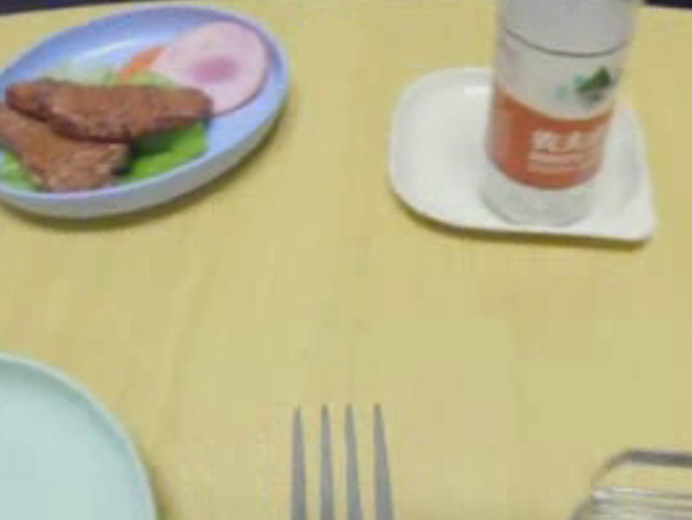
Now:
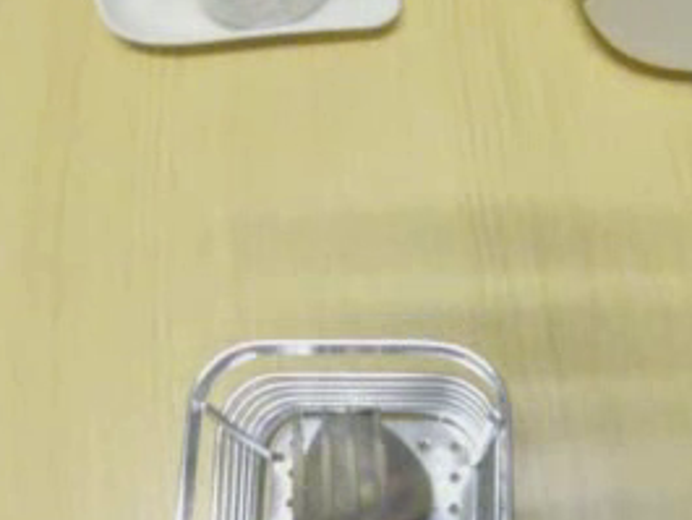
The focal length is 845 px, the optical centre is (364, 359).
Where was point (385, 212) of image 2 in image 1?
[639, 394]
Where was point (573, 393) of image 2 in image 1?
out of view
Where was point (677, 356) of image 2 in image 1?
out of view
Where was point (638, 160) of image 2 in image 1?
out of view
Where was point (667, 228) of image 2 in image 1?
out of view
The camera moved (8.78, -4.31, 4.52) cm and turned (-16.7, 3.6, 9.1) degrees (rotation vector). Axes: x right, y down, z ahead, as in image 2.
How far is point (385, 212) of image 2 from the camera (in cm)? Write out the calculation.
Match in image 1: (639, 394)
Lens distortion: too large to triangulate
Estimated depth ≈ 32.2 cm
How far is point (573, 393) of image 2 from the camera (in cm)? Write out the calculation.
Match in image 1: out of view, so can't triangulate
Estimated depth ≈ 29.3 cm
